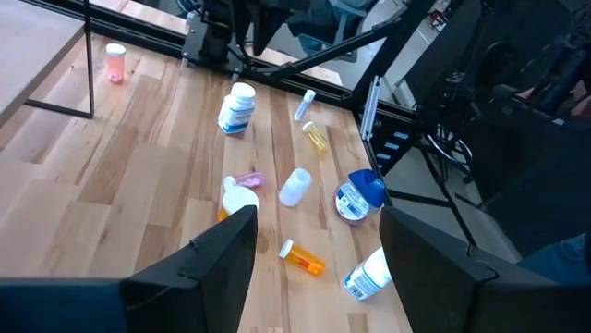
1. distance from camera to the spot at (463, 236) (feet)? Leave out the unit.
7
2. From the camera's point of view, is the spot at (405, 166) or the spot at (166, 156) farther away?
spot at (405, 166)
3. Quick sanity check: the spot at (318, 281) more than 0.66 ft out from the camera? Answer yes or no.
yes
4. Depth to the spot at (403, 62), please. In feet, please. Leave out the unit.
12
5. Going by depth from the camera, is the spot at (402, 95) the nearer one relative to the spot at (160, 208)? Answer yes or no.
no
6. Estimate the true distance between the spot at (318, 281) and the spot at (402, 95). In feet, please. Leave out the unit.
11
